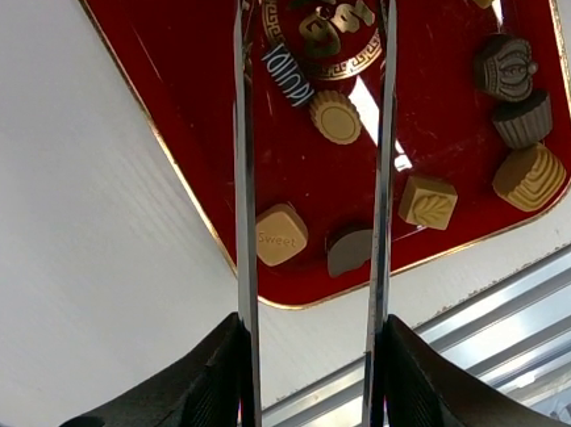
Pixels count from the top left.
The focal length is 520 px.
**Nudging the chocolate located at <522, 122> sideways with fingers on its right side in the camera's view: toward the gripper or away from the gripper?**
toward the gripper

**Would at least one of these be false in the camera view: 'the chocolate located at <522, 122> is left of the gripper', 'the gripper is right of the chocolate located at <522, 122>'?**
yes

